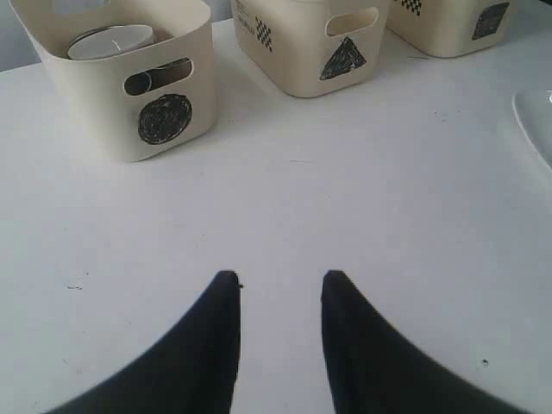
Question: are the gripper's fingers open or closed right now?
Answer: open, with a gap between

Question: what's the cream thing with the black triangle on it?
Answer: it's a plastic bin with a handle hole cut in its side.

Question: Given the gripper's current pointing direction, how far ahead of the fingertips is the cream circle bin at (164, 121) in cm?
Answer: 38.1 centimeters

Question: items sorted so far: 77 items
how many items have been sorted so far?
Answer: 77 items have been sorted so far.

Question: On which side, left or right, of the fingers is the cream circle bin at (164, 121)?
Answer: left

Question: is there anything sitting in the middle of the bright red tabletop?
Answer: the tabletop is white, not red, and its middle is clear

